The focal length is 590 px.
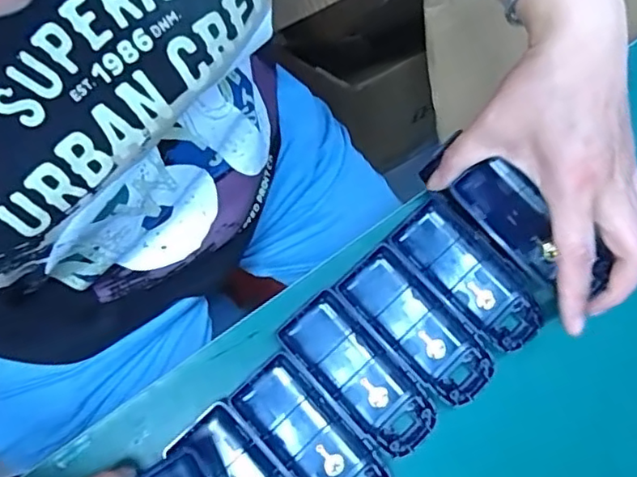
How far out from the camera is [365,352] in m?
0.368

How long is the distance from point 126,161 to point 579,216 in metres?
0.240

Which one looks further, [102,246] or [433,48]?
[433,48]

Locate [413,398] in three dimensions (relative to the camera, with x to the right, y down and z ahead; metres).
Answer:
(0.058, 0.098, 0.359)

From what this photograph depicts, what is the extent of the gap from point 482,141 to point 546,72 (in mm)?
50

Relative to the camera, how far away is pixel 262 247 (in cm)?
58.1

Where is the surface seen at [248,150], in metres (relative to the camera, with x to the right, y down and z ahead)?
(-0.052, -0.065, 0.439)

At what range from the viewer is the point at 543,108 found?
1.068 ft

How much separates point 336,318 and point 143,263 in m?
0.156

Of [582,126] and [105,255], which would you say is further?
[105,255]

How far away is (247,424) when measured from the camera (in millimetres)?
344

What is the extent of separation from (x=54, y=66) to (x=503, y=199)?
0.879 feet

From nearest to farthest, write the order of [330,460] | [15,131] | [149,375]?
[15,131]
[330,460]
[149,375]

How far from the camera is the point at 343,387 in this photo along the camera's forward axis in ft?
1.196

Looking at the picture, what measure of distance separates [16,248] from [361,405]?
21.3 cm

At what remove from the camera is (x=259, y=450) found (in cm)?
34.6

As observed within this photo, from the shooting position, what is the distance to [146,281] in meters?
0.441

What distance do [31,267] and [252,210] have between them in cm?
20.5

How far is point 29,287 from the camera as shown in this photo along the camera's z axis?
1.096ft

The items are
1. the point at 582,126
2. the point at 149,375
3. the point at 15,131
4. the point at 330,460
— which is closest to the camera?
the point at 15,131

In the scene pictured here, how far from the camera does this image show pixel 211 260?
0.468 m

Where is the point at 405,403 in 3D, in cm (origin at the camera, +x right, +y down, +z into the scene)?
(5.3, 10.1, 36.0)
